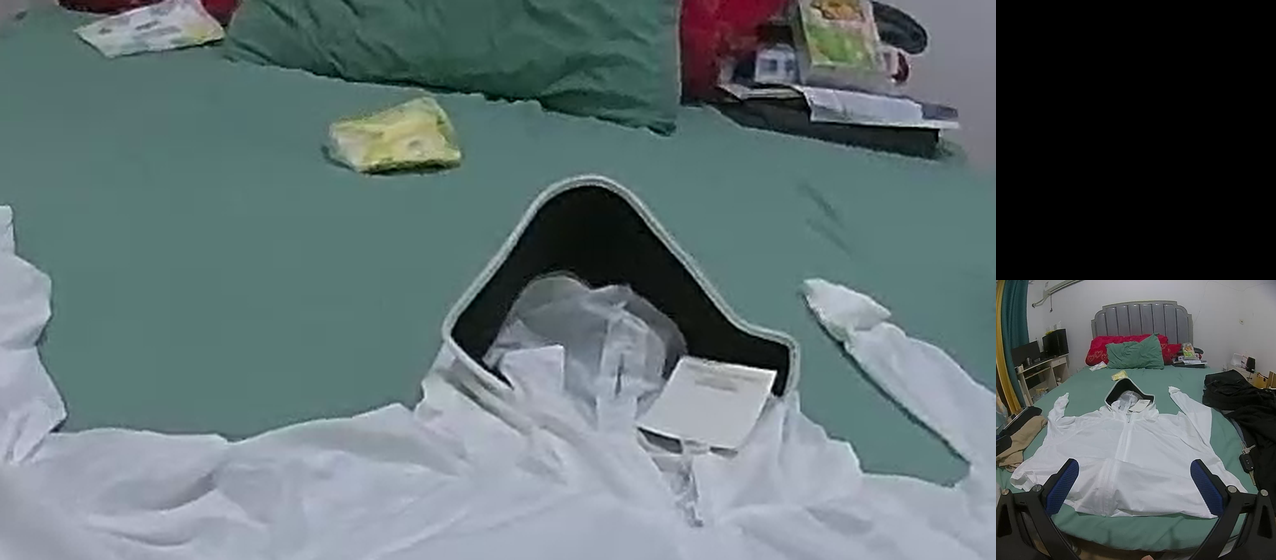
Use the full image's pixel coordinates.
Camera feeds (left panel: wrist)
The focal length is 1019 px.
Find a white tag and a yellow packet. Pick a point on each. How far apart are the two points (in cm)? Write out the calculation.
White tag: at (703, 401), depth ≈ 59.1 cm
Yellow packet: at (398, 137), depth ≈ 92.3 cm
Gap in the image plane ≈ 33.7 cm
Depth gap = 92.3 - 59.1 = 33.2 cm
Distance = √(gap in the image plane² + depth gap²) = √(33.7² + 33.2²) = 47.3 cm
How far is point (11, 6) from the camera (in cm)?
174.8
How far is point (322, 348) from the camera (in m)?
0.600
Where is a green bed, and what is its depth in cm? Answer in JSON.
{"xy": [242, 203], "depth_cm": 79.5}
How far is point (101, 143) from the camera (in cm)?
87.9
